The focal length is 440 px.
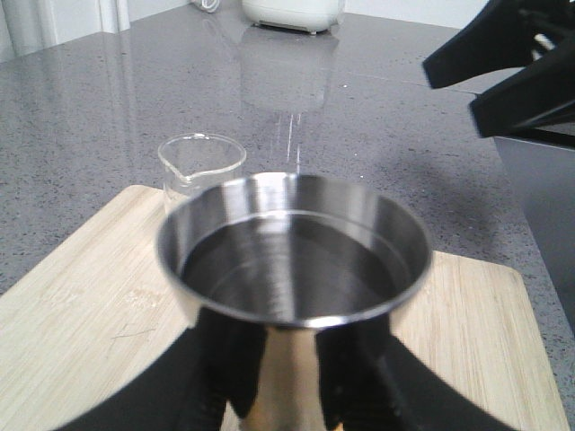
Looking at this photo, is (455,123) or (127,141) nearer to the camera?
(127,141)

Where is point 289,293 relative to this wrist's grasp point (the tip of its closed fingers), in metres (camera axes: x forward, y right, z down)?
(-0.013, 0.001, -0.011)

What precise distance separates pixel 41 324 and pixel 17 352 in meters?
0.017

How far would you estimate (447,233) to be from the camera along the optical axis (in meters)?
0.354

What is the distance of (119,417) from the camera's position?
0.062 meters

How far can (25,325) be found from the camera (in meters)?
0.212

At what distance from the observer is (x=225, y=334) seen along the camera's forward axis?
2.62 inches

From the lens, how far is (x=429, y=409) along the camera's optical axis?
0.067m

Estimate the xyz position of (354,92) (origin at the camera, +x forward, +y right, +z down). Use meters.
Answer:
(0.642, 0.096, -0.151)

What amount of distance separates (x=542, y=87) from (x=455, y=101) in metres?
0.461

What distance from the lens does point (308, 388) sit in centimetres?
7.1

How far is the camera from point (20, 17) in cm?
60.8

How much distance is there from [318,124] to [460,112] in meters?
0.228

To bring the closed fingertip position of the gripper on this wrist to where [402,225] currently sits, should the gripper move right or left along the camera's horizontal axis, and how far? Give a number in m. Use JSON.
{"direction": "right", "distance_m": 0.023}

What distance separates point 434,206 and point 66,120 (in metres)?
0.368

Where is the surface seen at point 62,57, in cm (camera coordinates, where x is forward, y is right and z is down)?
(62.4, -31.5, -19.6)

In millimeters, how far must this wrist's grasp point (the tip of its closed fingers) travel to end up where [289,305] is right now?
15

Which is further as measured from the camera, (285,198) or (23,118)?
(23,118)

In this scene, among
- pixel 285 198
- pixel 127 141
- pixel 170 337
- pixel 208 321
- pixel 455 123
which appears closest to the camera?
pixel 208 321

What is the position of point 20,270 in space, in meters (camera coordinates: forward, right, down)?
(0.267, -0.160, 0.044)

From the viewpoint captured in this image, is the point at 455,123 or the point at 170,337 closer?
the point at 170,337

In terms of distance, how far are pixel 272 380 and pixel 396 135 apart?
1.582ft

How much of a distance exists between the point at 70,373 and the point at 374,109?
48.9 centimetres

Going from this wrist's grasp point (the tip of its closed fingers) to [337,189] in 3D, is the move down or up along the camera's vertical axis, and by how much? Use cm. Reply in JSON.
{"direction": "up", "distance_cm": 3.5}

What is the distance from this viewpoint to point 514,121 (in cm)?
23.2

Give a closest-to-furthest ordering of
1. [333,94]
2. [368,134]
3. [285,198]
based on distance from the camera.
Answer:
1. [285,198]
2. [368,134]
3. [333,94]

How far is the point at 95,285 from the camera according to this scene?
0.786ft
